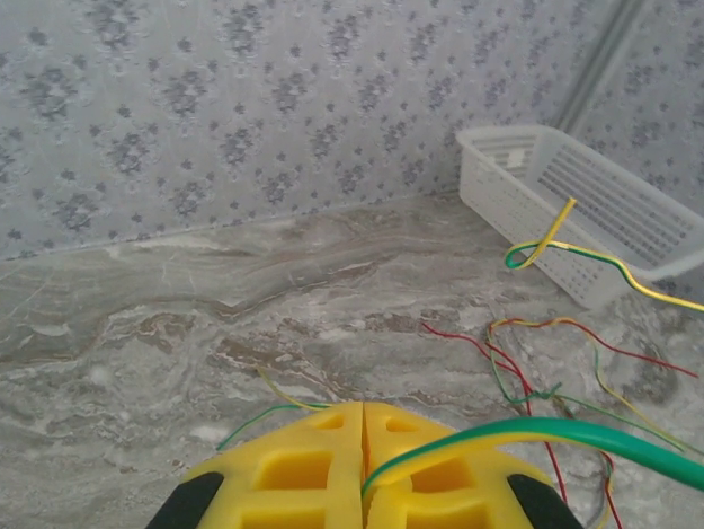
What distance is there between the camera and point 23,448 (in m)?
0.324

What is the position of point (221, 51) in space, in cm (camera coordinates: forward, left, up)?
(43.8, 13.0, 21.2)

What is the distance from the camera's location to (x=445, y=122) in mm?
665

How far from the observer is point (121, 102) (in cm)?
42.3

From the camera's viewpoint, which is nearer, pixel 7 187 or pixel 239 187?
pixel 7 187

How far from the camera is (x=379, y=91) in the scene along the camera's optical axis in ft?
1.858

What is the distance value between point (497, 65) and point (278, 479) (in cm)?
69.5

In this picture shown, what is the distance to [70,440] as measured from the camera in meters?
0.334

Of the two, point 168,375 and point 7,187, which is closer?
point 168,375

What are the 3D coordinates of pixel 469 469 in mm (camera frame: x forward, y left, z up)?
(66, -18, -31)

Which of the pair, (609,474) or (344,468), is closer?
(344,468)

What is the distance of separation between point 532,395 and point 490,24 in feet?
1.564

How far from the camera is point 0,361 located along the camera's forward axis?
369mm

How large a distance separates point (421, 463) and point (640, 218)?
770 mm

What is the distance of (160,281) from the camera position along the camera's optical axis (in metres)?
0.469

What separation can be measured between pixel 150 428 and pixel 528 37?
0.686 m

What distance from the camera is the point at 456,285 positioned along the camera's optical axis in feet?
1.864

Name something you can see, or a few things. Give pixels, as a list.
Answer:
- green-and-yellow cable [533, 433]
